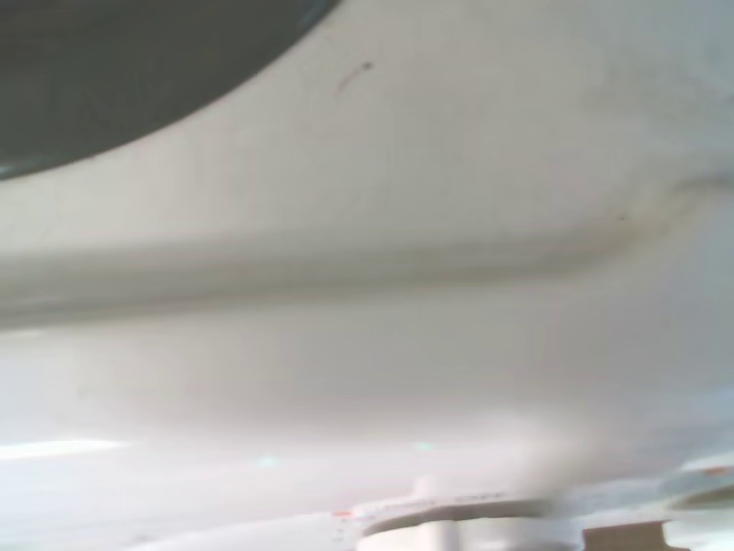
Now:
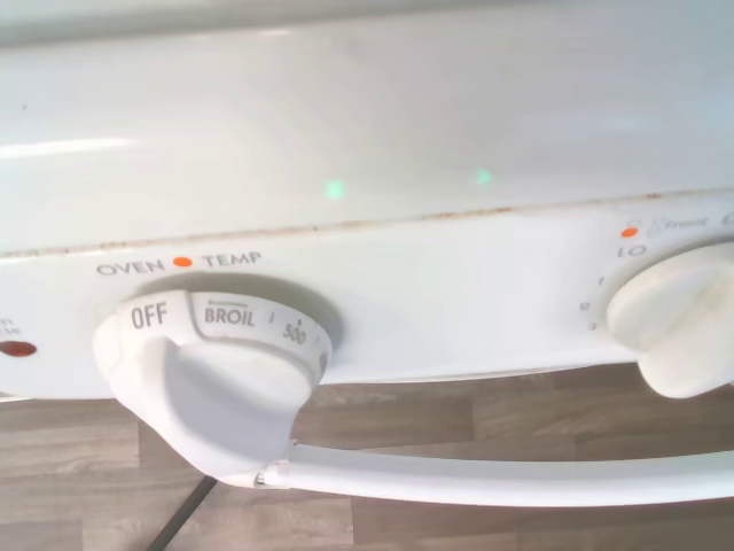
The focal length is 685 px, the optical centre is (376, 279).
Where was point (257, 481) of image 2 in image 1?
out of view
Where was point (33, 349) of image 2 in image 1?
out of view
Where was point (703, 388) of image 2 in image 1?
out of view
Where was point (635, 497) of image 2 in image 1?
out of view
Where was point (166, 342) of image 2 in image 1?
out of view
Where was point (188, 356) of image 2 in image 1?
out of view
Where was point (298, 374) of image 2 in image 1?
out of view
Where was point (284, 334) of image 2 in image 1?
out of view
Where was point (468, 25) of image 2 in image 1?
[16, 355]
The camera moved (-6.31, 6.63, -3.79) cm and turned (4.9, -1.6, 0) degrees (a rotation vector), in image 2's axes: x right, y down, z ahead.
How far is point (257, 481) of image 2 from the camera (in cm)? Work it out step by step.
In image 1: out of view, so can't triangulate
Depth by eye ~ 27.0 cm
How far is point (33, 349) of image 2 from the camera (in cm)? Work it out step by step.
In image 1: out of view, so can't triangulate
Depth by eye ~ 19.0 cm
